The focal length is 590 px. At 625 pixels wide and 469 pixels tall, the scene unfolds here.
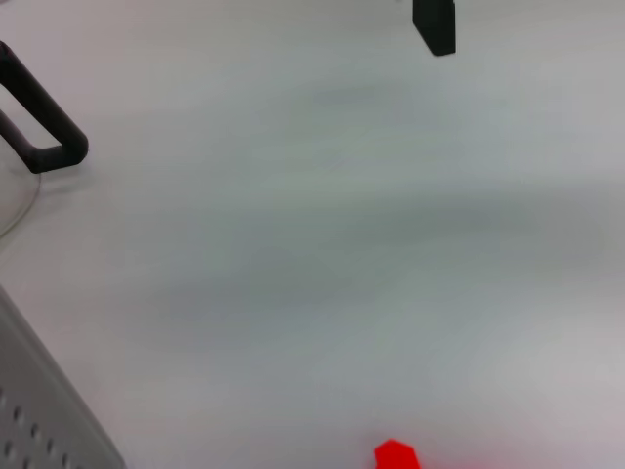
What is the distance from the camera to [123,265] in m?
0.340

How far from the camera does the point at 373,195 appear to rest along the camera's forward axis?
0.349 meters

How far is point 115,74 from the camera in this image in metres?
0.499

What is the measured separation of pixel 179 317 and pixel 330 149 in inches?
5.90

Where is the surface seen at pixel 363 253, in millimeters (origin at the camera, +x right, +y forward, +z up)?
(31, 318, -8)

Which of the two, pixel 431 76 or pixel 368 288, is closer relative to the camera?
pixel 368 288

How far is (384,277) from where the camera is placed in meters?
0.304

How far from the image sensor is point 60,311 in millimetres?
323

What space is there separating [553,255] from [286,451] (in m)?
0.161

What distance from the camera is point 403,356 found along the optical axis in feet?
0.890

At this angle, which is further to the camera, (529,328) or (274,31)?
(274,31)

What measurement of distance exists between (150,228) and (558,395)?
23.7 cm

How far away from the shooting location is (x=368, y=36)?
482mm

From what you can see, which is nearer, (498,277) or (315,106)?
(498,277)

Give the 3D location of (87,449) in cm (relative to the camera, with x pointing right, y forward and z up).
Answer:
(-7.4, 20.4, -7.2)

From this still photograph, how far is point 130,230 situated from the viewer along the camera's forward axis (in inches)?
14.21

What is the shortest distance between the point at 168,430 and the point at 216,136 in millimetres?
218
